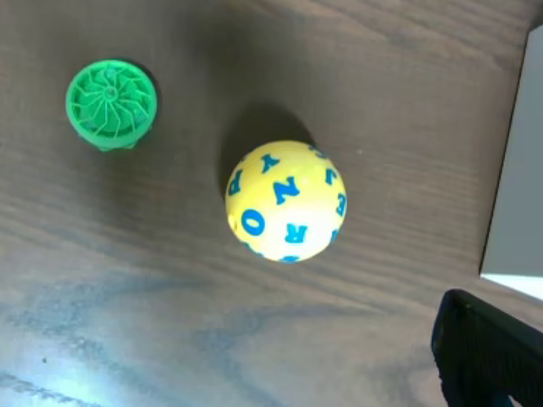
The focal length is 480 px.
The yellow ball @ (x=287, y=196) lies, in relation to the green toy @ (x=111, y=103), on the right side of it in the image.
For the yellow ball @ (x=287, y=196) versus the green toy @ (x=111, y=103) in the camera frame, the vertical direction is down.
